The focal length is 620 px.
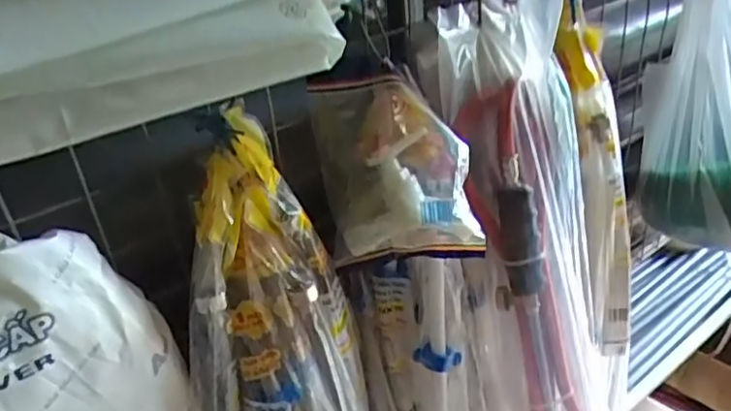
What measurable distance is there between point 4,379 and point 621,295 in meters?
0.69

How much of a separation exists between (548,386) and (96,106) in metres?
0.52

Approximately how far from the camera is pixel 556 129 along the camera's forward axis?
1.912 ft

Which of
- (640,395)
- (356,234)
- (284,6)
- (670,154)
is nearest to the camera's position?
(284,6)

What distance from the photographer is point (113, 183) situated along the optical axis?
1.540 ft

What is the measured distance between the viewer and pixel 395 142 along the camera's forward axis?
0.52 m

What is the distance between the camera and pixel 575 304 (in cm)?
65.5

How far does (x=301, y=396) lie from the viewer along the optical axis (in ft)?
1.67

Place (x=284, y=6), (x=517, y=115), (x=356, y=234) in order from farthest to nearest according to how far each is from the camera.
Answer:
(x=517, y=115)
(x=356, y=234)
(x=284, y=6)

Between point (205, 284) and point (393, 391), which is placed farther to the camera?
point (393, 391)

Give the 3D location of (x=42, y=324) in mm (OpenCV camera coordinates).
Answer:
(-206, 76, 395)

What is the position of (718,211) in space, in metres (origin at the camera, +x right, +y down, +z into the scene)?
(0.450, 0.008, 0.789)

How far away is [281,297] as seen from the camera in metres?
0.48

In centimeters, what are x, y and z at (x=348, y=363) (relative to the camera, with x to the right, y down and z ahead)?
(-1.5, 14.0, 55.0)

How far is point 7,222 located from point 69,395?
0.12m

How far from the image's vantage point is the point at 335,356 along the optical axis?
0.53m

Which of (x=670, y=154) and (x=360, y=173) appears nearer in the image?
(x=360, y=173)

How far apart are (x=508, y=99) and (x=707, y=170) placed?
1.307 feet

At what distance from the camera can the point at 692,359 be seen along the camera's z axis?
1543 mm

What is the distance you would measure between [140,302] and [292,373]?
0.435 ft

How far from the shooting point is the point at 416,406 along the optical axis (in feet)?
2.17

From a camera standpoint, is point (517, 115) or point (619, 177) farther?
point (619, 177)

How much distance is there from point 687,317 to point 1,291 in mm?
1513
